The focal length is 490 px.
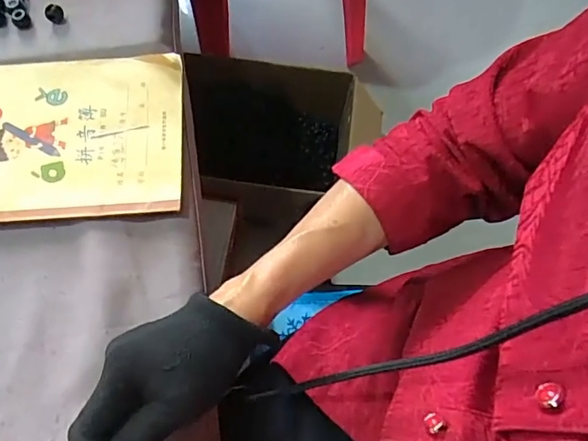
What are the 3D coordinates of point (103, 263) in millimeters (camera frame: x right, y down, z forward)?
(-144, 32, 360)

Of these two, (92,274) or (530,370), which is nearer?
(530,370)

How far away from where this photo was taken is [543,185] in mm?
267

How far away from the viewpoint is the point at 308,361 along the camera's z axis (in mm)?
400

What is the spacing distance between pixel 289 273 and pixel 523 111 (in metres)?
0.17

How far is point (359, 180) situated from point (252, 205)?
493 mm

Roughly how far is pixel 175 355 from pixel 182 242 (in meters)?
0.12

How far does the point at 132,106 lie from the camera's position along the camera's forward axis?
400 mm

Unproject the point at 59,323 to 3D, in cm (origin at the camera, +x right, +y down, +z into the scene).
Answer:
(-16.9, 7.4, 34.2)

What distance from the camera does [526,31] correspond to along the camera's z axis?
1397 mm

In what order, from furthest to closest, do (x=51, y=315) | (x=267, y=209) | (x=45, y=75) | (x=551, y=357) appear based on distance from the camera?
(x=267, y=209) → (x=45, y=75) → (x=51, y=315) → (x=551, y=357)

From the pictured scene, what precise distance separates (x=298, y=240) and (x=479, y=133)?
0.460 ft

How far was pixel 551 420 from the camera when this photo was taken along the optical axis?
0.23 metres

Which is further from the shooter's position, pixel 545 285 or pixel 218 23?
pixel 218 23

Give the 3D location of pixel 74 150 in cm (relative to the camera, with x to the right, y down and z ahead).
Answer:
(-18.0, -5.7, 38.4)

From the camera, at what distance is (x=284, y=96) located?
0.91 m

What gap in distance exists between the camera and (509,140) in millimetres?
330

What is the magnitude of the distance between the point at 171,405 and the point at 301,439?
16.7cm

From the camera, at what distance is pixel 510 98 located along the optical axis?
0.33m

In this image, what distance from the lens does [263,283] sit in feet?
1.00

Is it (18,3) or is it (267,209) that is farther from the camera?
(267,209)

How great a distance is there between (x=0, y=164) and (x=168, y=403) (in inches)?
9.92

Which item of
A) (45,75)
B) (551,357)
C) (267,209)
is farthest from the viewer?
(267,209)
